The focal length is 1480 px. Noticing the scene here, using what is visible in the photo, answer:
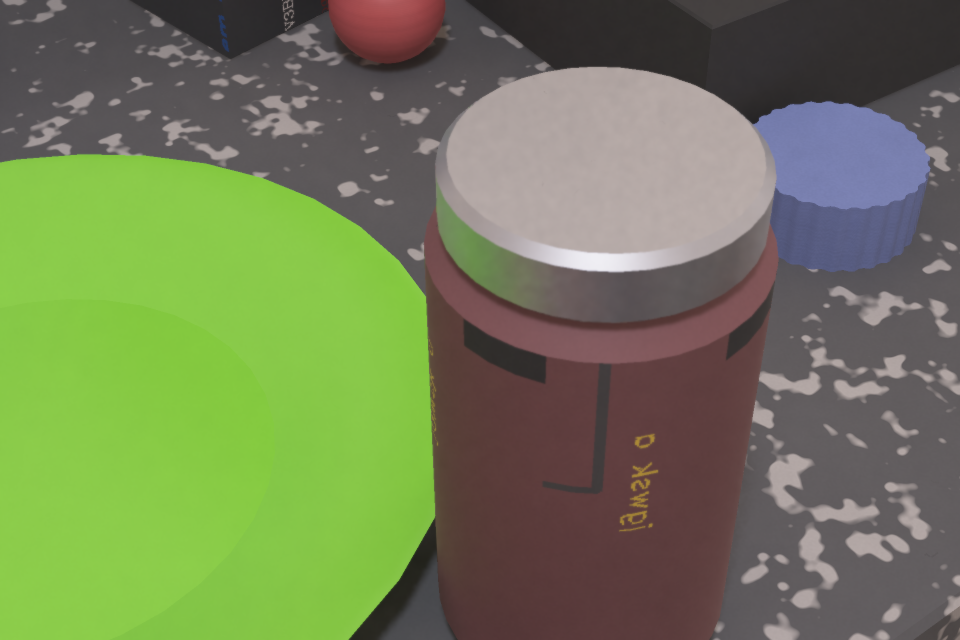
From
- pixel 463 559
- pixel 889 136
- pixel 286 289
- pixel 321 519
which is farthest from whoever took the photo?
pixel 889 136

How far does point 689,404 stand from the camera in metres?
0.260

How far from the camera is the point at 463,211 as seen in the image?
0.249 meters

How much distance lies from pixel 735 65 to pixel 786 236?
55mm

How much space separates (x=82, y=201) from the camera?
0.430m

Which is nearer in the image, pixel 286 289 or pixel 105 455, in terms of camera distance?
pixel 105 455

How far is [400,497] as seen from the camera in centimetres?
34.2

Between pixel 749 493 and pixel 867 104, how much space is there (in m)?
0.181

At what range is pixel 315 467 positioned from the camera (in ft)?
1.187

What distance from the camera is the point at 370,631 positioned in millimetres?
336

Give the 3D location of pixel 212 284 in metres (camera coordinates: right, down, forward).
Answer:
(-0.075, -0.010, 0.413)

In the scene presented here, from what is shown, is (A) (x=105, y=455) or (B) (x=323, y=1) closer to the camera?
(A) (x=105, y=455)

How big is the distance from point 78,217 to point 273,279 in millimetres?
65

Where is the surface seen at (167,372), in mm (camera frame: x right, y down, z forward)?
(-83, 14, 393)

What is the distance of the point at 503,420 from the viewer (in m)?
0.266

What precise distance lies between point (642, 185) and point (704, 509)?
0.069 meters

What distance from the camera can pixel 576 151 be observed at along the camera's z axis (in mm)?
260
